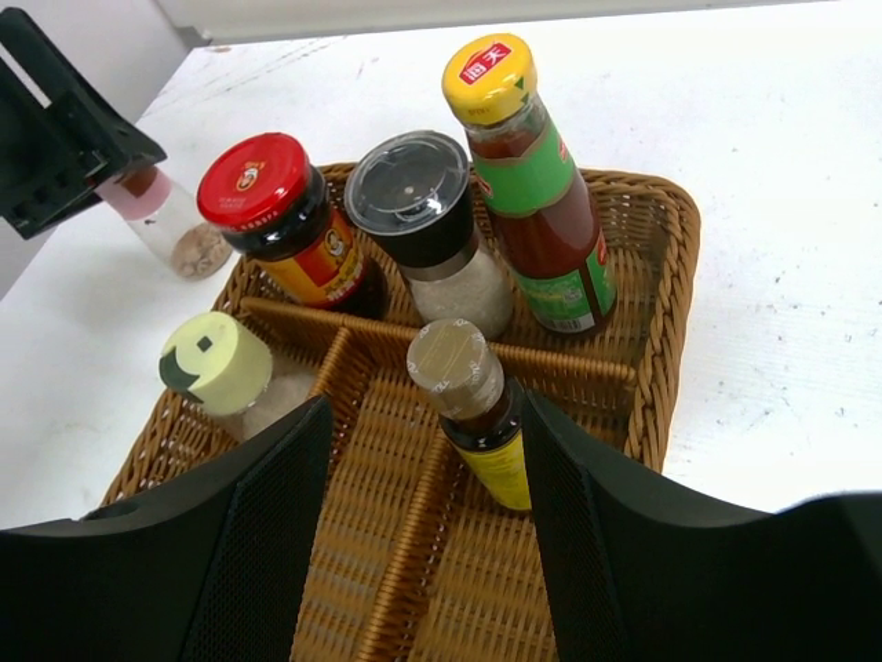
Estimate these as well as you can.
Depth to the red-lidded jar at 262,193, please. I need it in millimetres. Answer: Approximately 280 millimetres
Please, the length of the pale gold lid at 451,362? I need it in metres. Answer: Approximately 0.037 metres
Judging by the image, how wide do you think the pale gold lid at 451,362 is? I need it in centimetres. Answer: Approximately 2.5 centimetres
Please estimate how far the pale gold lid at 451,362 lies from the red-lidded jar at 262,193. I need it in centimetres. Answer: Approximately 16.2 centimetres
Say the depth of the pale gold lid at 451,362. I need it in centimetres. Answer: Approximately 18.0 centimetres
